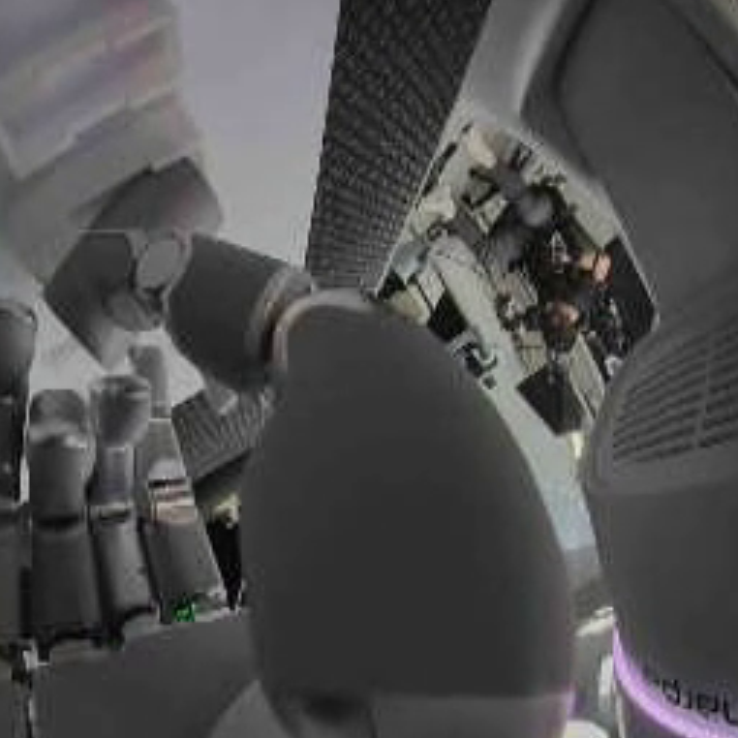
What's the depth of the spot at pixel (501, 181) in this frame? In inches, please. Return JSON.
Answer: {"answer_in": 83.1}
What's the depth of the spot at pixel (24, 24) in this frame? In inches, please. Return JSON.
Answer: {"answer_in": 2.1}
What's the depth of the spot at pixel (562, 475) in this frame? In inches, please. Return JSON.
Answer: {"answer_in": 126.2}
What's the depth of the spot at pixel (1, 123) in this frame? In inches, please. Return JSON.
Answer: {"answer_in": 2.5}
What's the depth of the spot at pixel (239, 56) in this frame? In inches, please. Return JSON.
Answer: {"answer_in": 4.4}
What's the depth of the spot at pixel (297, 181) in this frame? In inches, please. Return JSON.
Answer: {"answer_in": 7.3}
